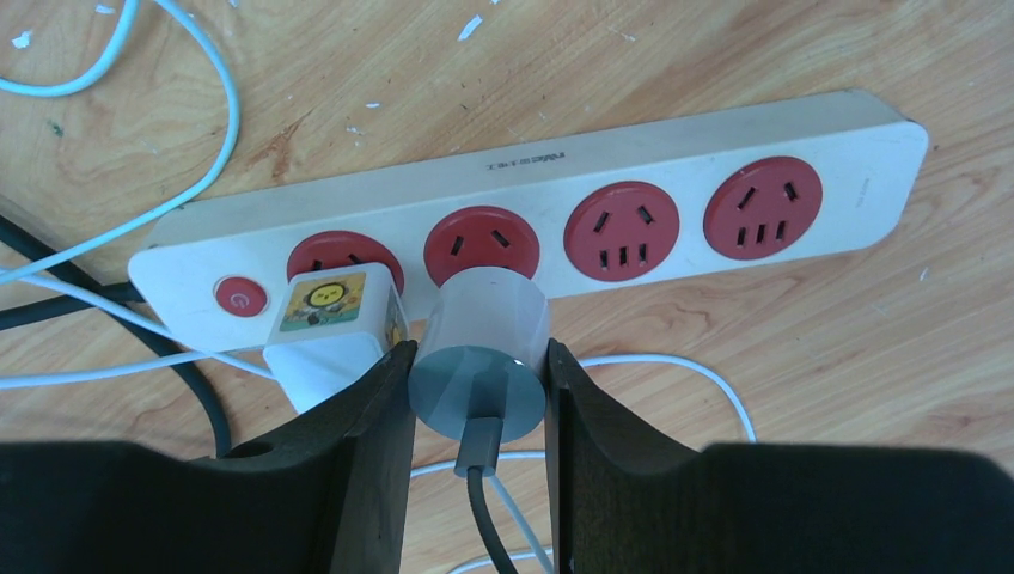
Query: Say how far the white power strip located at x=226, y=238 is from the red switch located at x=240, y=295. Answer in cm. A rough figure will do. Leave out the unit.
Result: 2
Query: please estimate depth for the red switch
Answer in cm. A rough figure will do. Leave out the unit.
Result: 17
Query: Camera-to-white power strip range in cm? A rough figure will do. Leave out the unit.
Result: 16
